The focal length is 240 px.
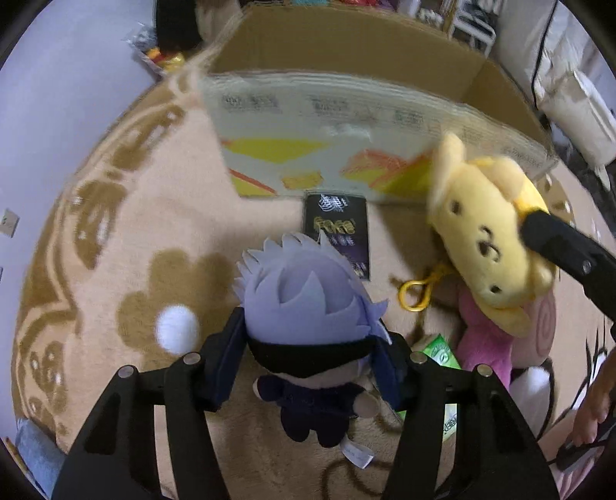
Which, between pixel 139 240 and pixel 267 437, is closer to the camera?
pixel 267 437

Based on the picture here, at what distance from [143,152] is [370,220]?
9.31 inches

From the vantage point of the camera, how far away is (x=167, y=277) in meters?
0.15

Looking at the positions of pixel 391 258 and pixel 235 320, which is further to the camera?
pixel 391 258

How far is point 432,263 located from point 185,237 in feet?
0.63

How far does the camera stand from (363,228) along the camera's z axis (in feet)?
0.51

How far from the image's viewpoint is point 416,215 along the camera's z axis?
181mm

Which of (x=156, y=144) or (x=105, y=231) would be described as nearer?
(x=105, y=231)

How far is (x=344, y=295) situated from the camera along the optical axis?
8.9 cm

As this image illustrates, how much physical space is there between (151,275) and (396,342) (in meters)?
0.17

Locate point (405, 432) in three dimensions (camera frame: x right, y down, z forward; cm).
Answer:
(2.7, 4.8, 4.5)

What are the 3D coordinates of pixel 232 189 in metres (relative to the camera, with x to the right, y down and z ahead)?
(-0.058, -0.050, 0.180)

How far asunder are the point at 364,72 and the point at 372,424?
0.29 metres

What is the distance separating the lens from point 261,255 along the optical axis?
0.347ft

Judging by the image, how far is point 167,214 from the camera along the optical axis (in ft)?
0.56

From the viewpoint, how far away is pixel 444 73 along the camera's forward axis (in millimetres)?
152

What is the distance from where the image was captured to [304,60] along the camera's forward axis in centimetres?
16.4

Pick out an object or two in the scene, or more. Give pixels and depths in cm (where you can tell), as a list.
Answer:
- beige patterned rug [127, 238]: 16.1 cm
- yellow plush [485, 238]
